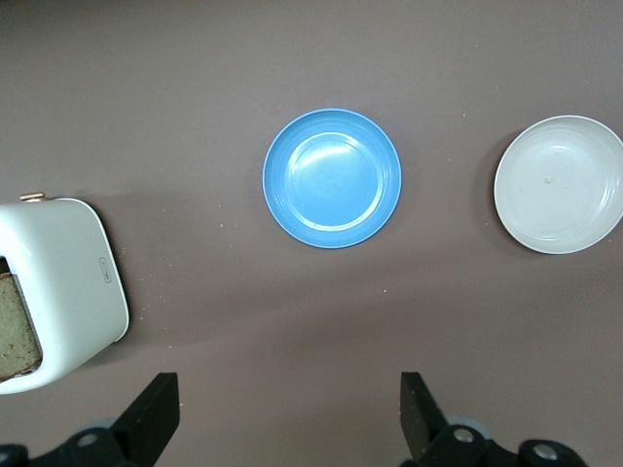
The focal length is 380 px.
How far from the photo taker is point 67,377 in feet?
2.009

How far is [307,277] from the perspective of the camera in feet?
1.921

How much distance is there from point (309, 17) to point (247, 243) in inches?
13.39

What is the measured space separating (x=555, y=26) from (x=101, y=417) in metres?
0.924

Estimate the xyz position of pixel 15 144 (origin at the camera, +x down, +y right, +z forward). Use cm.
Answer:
(-14.0, -45.1, 56.3)

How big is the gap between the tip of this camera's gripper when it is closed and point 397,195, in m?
0.422

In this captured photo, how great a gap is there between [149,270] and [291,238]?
0.228 meters

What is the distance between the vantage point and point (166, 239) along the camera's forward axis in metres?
0.580

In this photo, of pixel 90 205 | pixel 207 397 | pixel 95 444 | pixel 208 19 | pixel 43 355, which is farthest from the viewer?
pixel 207 397

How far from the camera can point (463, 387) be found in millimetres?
606

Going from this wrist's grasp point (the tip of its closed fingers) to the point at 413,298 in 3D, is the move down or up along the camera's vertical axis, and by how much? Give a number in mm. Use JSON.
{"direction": "down", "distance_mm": 32}

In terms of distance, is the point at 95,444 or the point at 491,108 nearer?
the point at 95,444

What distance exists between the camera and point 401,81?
546mm

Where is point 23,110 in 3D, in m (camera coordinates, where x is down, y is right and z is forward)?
(-0.189, -0.432, 0.556)

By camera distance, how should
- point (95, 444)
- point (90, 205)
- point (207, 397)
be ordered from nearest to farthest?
1. point (95, 444)
2. point (90, 205)
3. point (207, 397)

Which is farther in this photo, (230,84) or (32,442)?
(32,442)

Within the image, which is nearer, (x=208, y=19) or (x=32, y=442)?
(x=208, y=19)

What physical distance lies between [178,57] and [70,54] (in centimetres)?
15.8

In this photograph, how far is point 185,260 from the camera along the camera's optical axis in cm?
58.4

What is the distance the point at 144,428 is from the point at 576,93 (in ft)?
2.177

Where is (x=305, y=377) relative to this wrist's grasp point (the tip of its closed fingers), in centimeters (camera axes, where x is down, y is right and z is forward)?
(16.3, -0.5, 44.2)

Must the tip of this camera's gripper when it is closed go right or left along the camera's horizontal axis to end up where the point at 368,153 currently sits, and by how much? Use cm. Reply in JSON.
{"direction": "right", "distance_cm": 8.9}

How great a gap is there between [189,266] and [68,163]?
23.7 cm

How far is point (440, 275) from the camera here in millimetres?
582

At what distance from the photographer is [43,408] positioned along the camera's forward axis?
620 mm

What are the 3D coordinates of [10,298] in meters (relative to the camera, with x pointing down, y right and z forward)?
(0.069, -0.344, 0.422)

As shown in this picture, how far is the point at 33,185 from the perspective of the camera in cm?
57.1
